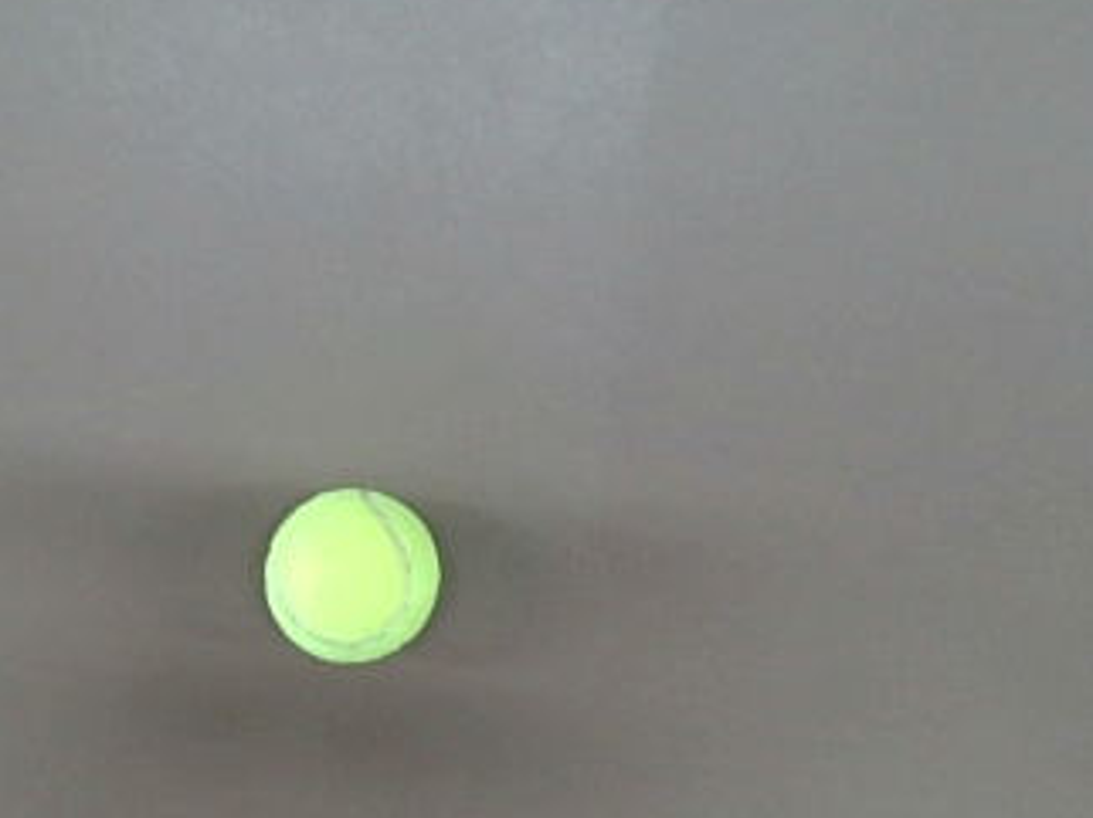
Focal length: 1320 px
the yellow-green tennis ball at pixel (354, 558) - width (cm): 6.5
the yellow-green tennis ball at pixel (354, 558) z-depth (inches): 19.0
